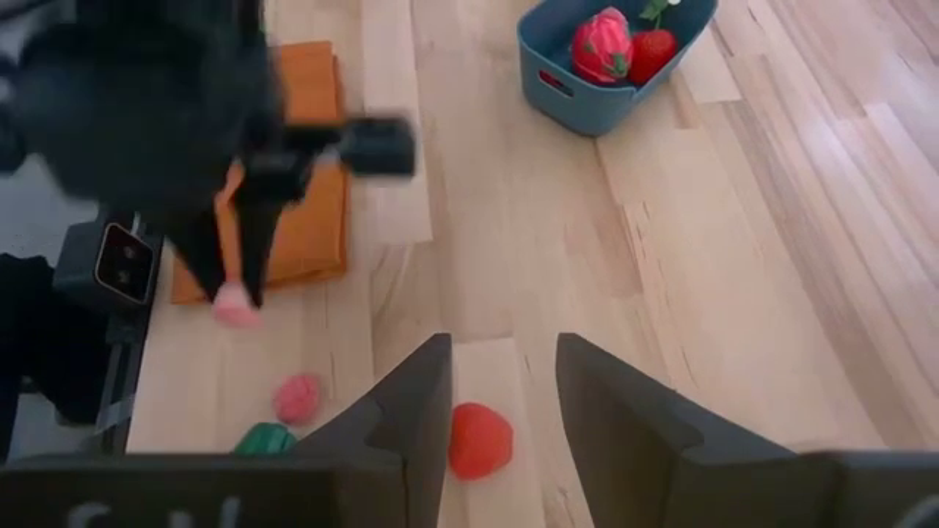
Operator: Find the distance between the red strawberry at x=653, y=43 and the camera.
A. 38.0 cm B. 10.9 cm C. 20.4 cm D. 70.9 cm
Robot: A
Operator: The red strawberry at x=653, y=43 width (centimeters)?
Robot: 3.0 cm
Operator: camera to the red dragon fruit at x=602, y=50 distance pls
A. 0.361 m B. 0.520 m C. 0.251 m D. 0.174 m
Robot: A
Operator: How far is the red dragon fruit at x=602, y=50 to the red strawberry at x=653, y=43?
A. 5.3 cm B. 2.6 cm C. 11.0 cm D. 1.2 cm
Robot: A
